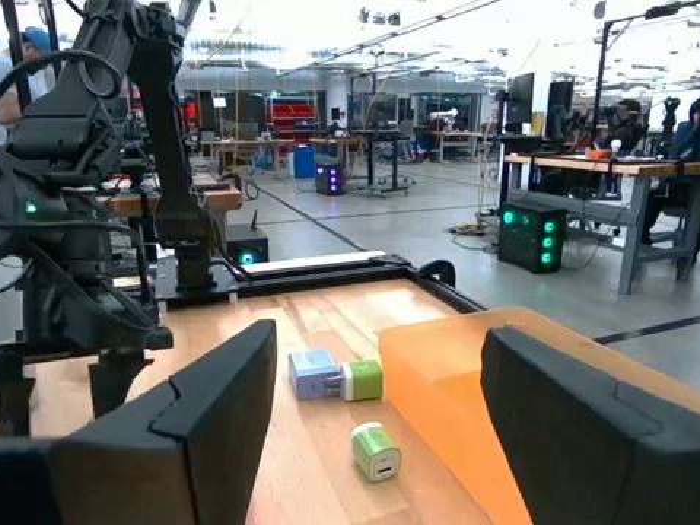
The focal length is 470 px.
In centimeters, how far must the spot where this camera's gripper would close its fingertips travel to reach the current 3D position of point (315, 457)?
32.7

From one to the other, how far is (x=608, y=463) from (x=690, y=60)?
4.74m

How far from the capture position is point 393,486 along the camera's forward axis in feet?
1.20

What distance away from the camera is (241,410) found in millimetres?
78

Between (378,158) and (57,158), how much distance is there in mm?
6180

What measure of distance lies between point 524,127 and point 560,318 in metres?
1.73

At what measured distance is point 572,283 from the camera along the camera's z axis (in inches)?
133.13

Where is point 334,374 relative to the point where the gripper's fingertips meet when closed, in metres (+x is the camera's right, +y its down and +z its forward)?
(-0.024, 0.096, 0.374)

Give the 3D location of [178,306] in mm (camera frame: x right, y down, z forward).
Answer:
(-262, 68, 716)

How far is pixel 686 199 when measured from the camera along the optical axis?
131.07 inches

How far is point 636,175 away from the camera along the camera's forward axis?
117.41 inches

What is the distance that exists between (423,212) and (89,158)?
5258 millimetres

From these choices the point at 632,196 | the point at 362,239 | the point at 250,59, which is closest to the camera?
the point at 632,196

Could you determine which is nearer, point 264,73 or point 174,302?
point 174,302

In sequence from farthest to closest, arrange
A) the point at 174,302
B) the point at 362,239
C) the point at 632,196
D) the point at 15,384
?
the point at 362,239 > the point at 632,196 > the point at 174,302 > the point at 15,384

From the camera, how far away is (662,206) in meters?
3.32

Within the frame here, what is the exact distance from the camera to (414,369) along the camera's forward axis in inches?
16.57

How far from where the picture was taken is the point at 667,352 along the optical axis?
240.1cm

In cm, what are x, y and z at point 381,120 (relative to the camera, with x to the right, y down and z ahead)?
(39.3, -180.3, 600.4)

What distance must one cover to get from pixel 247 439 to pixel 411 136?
624.5 centimetres

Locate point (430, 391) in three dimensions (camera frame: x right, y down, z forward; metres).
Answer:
(0.067, 0.107, 0.396)

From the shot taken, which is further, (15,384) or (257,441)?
(15,384)

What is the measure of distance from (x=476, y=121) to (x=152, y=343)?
6200mm

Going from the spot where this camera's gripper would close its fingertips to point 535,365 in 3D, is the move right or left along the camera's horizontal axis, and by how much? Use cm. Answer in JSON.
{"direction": "right", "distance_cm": 2.4}

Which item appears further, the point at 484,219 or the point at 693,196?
the point at 484,219

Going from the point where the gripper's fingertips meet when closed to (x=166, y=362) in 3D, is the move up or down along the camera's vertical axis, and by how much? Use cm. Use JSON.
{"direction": "down", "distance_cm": 10.1}

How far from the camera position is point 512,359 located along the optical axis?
0.09 m
